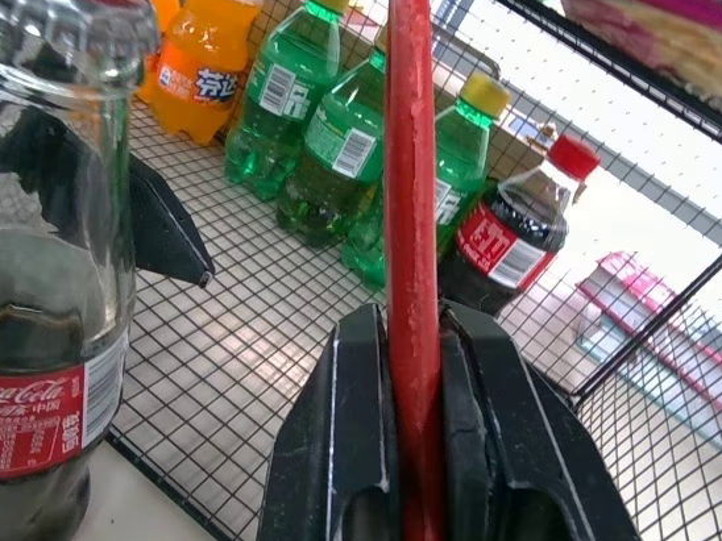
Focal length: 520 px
The spot at 194,163 and the spot at 414,120 differ in depth, and the closer of them is the spot at 414,120.
The scene depth at the spot at 289,187 is 0.377 m.
The actual distance between the spot at 4,79 and the spot at 194,163 is close to 0.325 m.
